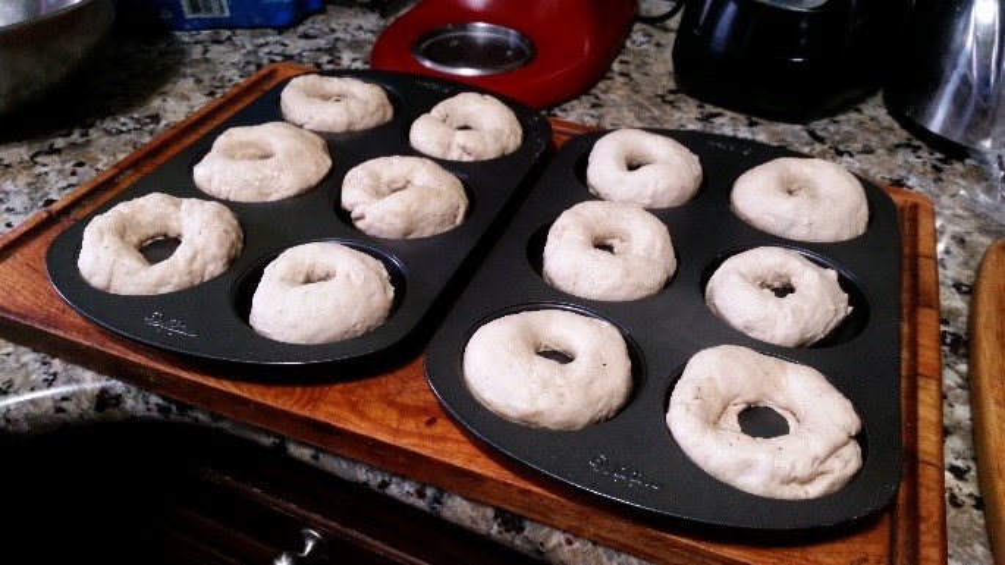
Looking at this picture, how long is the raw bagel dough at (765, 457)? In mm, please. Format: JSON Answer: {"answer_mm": 92}
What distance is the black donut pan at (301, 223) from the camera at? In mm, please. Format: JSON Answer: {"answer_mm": 590}
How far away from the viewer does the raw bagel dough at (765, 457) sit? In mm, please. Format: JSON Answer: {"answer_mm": 460}
